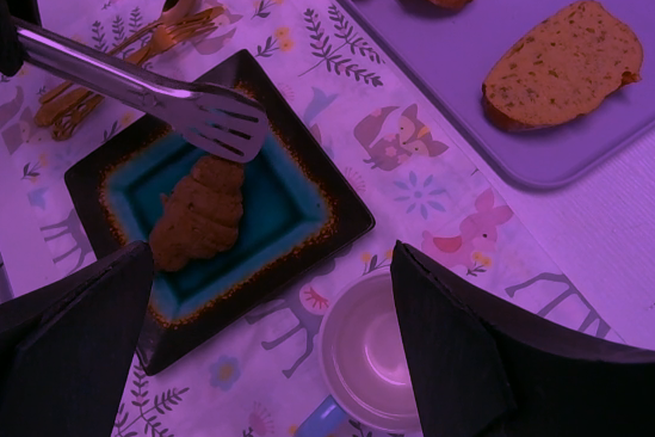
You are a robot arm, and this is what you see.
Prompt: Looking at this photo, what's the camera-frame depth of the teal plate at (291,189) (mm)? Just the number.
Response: 380

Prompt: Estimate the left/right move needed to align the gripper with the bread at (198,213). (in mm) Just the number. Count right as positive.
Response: -63

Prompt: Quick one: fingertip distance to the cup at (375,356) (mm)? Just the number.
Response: 155

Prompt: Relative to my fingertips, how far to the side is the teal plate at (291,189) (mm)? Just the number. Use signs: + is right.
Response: 5

